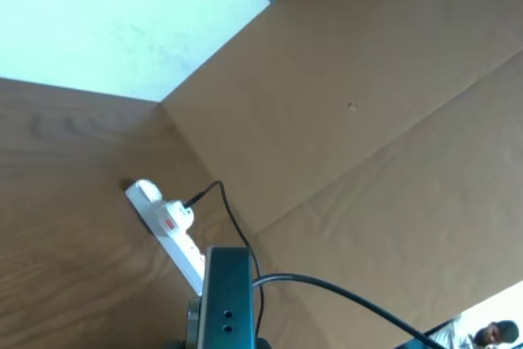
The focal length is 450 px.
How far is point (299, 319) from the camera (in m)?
1.017
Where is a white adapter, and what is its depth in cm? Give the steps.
Pixel: (168, 219)
Edges: (161, 243), (193, 219)
Size in pixels = √((193 - 161)² + (243 - 219)²) = 40 px
Real size ≈ 6.4 cm
Depth = focal length · real size / size in pixels = 450 · 6.4 / 40 = 72.0 cm
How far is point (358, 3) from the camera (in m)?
0.943
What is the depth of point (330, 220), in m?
1.028
